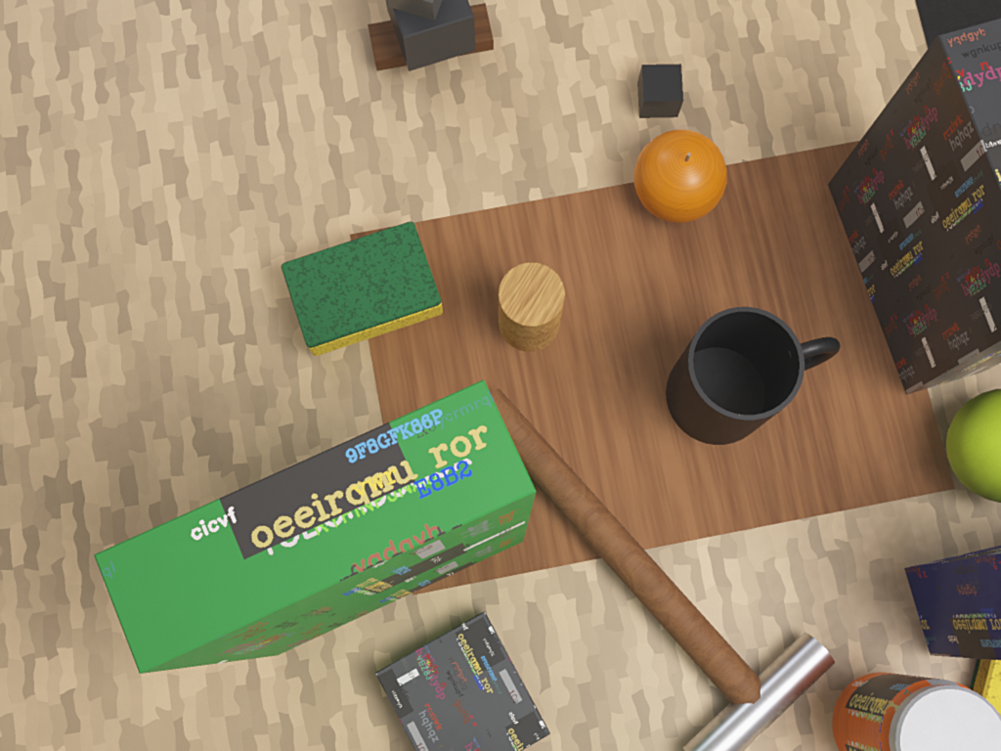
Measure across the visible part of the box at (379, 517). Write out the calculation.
Physical size ≈ 17.8 cm
Opposite edges: (124, 632), (518, 455)
Apparent size = sqrt((518 - 124)^2 + (632 - 455)^2) = 432 px
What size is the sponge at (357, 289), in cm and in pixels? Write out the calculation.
Physical size ≈ 9.5 cm
Opposite edges: (295, 310), (428, 266)
Apparent size = sqrt((428 - 295)^2 + (310 - 266)^2) = 140 px
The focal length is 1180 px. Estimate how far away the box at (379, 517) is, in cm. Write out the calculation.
Depth = focal length * physical size / apparent size = 1180 * 17.8 / 432 = 48.6 cm
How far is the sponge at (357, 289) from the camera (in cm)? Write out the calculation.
Depth = focal length * physical size / apparent size = 1180 * 9.5 / 140 = 80.1 cm
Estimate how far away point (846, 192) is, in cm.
82.2
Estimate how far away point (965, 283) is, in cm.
68.6
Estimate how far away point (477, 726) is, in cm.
75.0
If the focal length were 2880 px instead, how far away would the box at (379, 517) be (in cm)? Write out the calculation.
Depth = focal length * physical size / apparent size = 2880 * 17.8 / 432 = 118.7 cm
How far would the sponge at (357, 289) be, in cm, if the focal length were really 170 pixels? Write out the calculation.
Depth = focal length * physical size / apparent size = 170 * 9.5 / 140 = 11.5 cm
